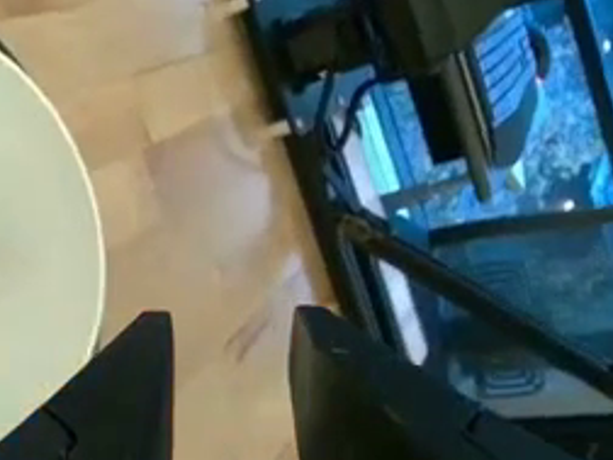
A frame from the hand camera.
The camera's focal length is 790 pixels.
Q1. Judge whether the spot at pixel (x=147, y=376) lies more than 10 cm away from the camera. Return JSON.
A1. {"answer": false}

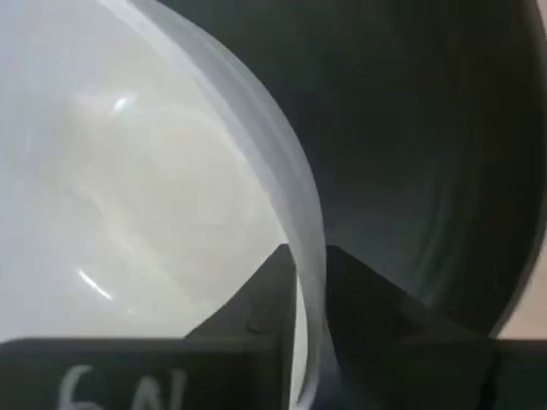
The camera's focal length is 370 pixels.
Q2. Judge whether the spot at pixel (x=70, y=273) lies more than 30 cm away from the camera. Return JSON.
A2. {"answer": false}

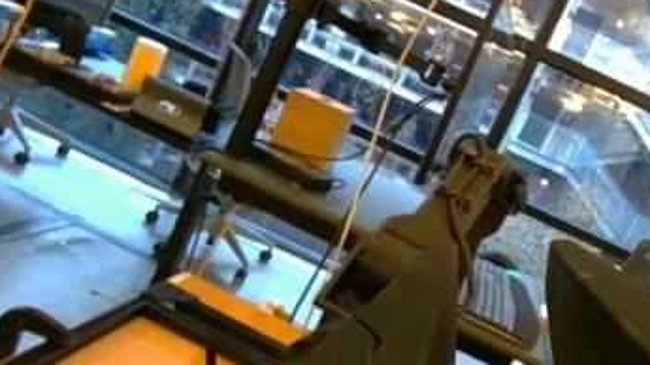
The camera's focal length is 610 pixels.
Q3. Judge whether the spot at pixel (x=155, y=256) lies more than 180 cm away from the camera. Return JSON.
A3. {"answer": true}

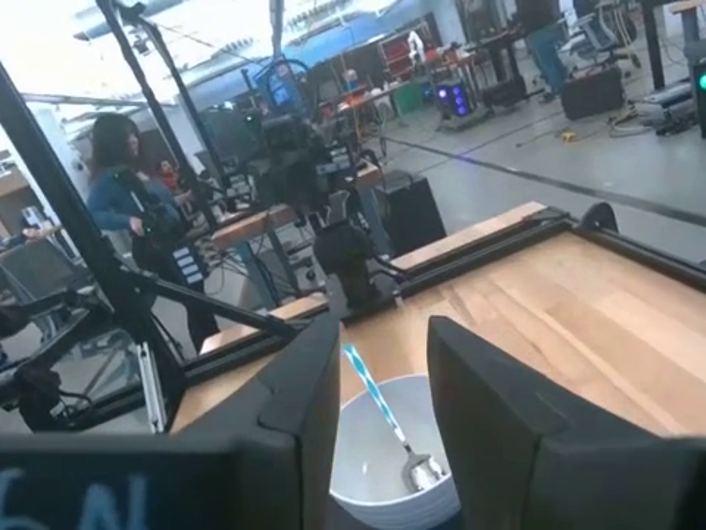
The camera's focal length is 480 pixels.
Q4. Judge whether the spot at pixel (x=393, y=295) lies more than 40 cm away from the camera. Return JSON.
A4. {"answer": true}

